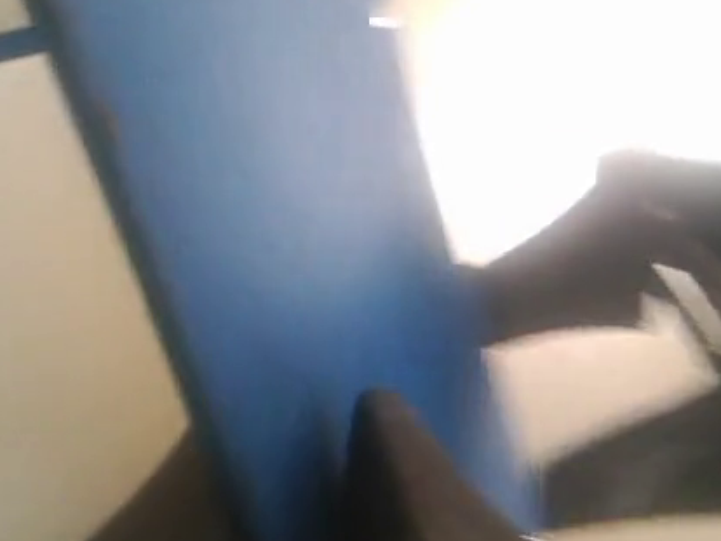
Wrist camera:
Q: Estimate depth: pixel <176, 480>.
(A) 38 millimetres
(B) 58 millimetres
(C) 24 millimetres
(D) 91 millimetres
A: D
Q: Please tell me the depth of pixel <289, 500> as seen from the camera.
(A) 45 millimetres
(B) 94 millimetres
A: B
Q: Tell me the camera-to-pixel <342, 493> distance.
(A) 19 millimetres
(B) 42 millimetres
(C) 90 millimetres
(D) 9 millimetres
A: C
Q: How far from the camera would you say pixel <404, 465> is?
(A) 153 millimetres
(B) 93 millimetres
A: B
